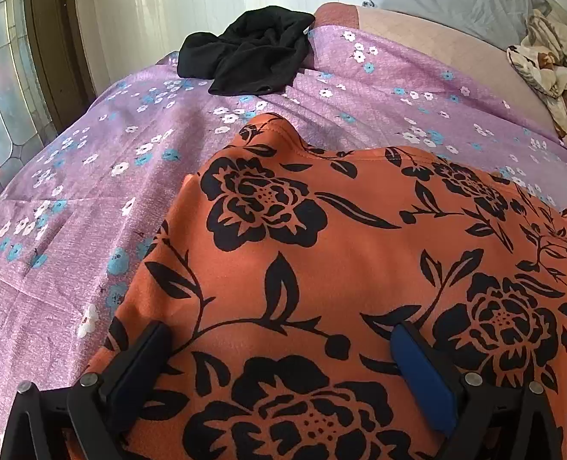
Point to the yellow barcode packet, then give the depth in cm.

yellow barcode packet not found

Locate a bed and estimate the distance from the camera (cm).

x=66, y=211, 19.0 centimetres

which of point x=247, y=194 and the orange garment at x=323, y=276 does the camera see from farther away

point x=247, y=194

